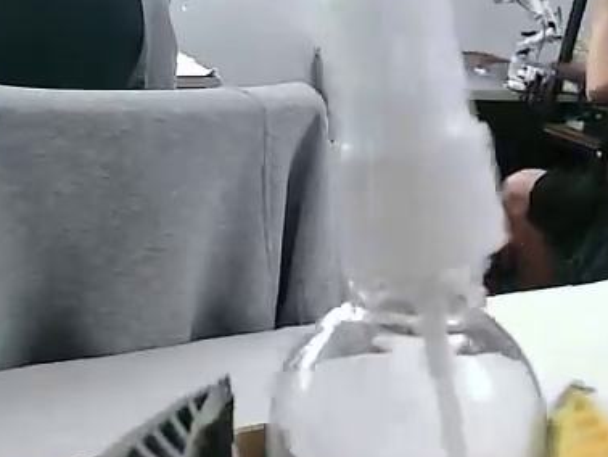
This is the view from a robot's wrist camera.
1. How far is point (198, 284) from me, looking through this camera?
Close to 56.4 centimetres.
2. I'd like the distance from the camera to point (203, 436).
That's 10.6 centimetres.
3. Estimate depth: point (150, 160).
I'd estimate 50.7 centimetres.
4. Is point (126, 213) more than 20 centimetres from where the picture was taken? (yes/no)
Yes.
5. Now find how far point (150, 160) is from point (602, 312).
They're about 42.6 centimetres apart.
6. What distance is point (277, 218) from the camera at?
It's about 56.4 centimetres away.
